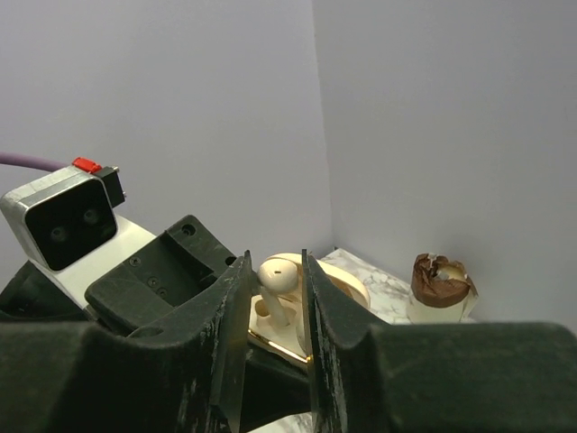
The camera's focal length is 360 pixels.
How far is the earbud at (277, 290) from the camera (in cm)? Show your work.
Actual size ≈ 2.9 cm
Edge pixels: (277, 259), (277, 326)
Apparent size = 326 - 259 = 67 px
Depth = focal length × actual size / apparent size = 360 × 2.9 / 67 = 15.6 cm
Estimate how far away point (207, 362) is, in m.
0.072
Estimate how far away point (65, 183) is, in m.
0.178
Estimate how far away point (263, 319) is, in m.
0.157
